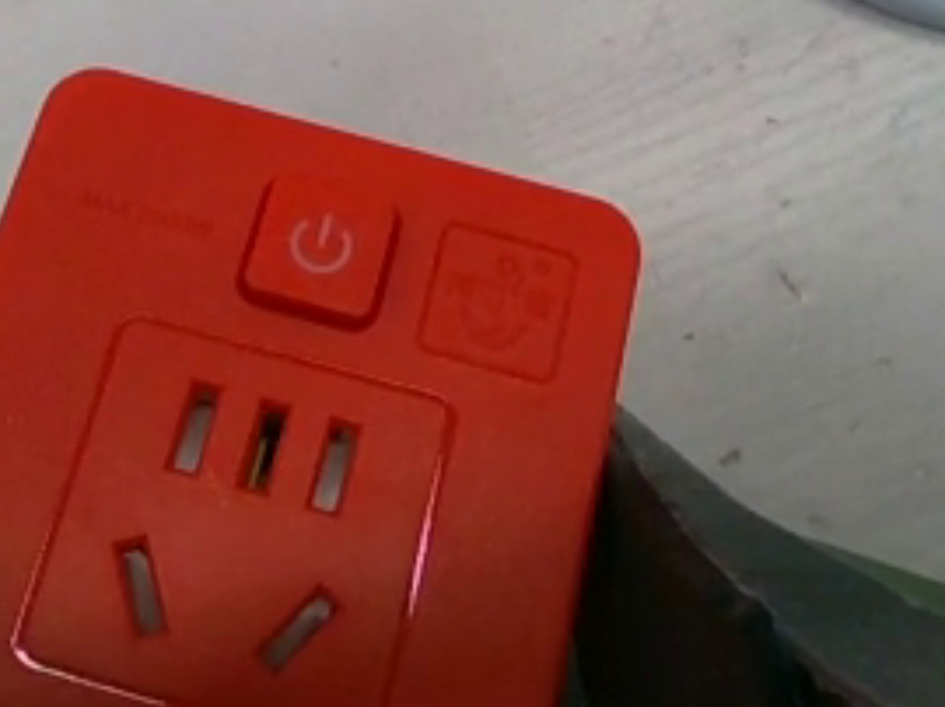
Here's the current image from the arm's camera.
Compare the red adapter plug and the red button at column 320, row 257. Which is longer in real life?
red adapter plug

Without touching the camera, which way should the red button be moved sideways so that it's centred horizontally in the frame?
right

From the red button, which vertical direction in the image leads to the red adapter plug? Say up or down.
down

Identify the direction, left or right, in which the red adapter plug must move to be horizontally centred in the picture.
right

